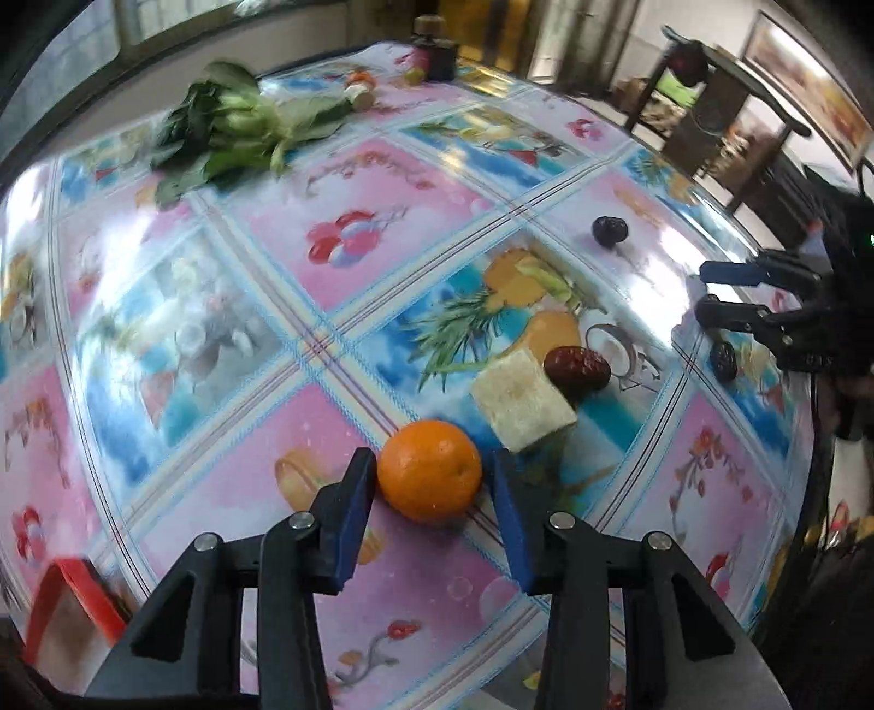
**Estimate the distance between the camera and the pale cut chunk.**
12 cm.

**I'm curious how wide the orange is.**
3 cm.

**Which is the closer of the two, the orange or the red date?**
The orange.

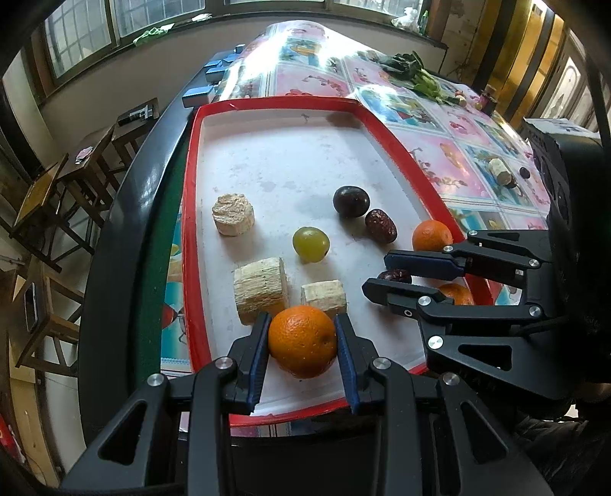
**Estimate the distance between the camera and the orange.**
10 cm.

